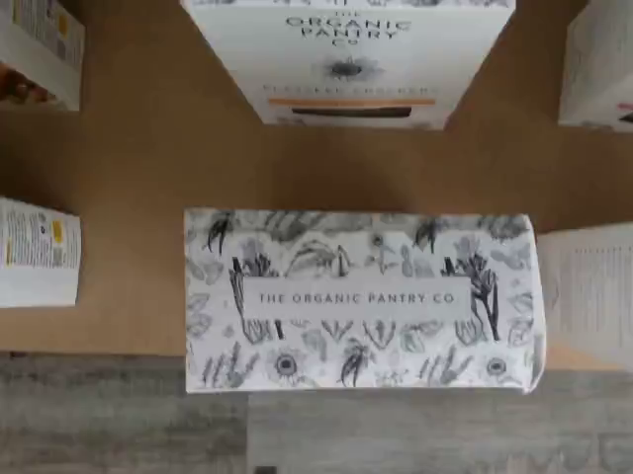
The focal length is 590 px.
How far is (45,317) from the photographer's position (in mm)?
393

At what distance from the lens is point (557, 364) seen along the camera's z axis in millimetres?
382

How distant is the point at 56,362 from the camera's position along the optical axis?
0.465 meters

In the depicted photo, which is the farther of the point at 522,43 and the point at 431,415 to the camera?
the point at 431,415

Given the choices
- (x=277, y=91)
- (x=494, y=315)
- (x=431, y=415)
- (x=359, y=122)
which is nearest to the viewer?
(x=494, y=315)

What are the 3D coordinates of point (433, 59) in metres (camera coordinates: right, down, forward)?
(0.048, -0.084, 0.267)

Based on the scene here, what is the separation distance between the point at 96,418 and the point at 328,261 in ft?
1.113

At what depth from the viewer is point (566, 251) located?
330 millimetres

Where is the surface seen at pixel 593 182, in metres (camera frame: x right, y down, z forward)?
(0.172, -0.042, 0.384)

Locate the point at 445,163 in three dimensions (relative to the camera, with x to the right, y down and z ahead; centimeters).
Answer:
(7.9, -5.5, 39.0)

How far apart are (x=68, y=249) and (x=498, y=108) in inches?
11.36

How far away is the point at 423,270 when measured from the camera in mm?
197

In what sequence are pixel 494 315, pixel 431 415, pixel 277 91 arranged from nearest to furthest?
1. pixel 494 315
2. pixel 277 91
3. pixel 431 415

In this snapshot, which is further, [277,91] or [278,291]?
[277,91]

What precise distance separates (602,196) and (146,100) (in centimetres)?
30.3

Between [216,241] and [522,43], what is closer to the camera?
[216,241]

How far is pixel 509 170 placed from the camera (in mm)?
387

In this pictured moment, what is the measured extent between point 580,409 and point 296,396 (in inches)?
8.35

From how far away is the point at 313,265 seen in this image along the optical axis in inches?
7.92

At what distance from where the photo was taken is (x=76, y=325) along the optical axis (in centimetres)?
39.3

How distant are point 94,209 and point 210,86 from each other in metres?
0.112

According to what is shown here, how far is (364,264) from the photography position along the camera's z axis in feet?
0.654

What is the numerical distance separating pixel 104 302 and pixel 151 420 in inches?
4.63
